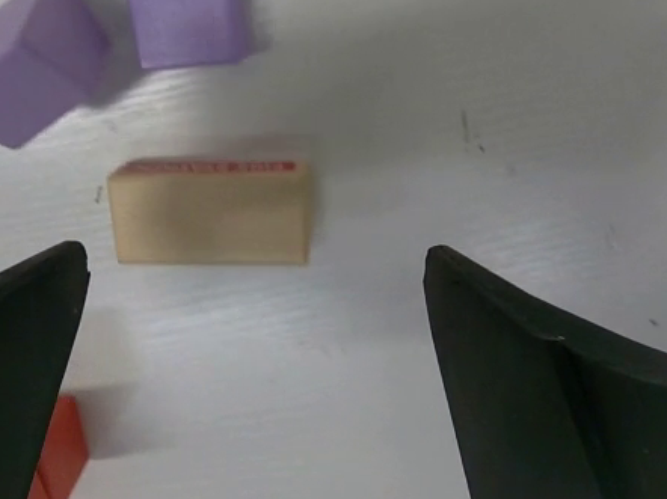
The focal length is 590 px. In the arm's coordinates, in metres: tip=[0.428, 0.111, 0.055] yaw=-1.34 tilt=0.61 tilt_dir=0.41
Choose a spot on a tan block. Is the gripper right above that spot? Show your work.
Tan block: at (180, 211)
Going straight down, the gripper lands at: (266, 226)
Gap right in the picture ~ -0.025 m
Gap up in the picture ~ 0.003 m
Picture right, in the arm's axes = (cos(yaw), sin(yaw)) = (cos(-1.34), sin(-1.34)) = (0.229, -0.973)
Picture up, in the arm's axes = (-sin(yaw), cos(yaw)) = (0.973, 0.229)
Move = gap right * picture right + gap up * picture up = -0.025 * (0.229, -0.973) + 0.003 * (0.973, 0.229) = (-0.003, 0.025) m
New position = tip + move = (0.428, 0.111) + (-0.003, 0.025) = (0.425, 0.136) m
Length of the move = sqrt((-0.003)**2 + 0.025**2) = 0.025 m
Lined up (within 0.02 m)? 0.025 >= 0.02, so no
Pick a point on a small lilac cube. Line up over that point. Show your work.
Small lilac cube: at (29, 65)
Going straight down, the gripper lands at: (266, 226)
Gap right in the picture ~ -0.049 m
Gap up in the picture ~ 0.048 m
Picture right, in the arm's axes = (cos(yaw), sin(yaw)) = (cos(-1.34), sin(-1.34)) = (0.229, -0.973)
Picture up, in the arm's axes = (-sin(yaw), cos(yaw)) = (0.973, 0.229)
Move = gap right * picture right + gap up * picture up = -0.049 * (0.229, -0.973) + 0.048 * (0.973, 0.229) = (0.035, 0.059) m
New position = tip + move = (0.428, 0.111) + (0.035, 0.059) = (0.463, 0.170) m
Length of the move = sqrt(0.035**2 + 0.059**2) = 0.069 m
Lined up before moving (within 0.02 m)? 0.069 >= 0.02, so no
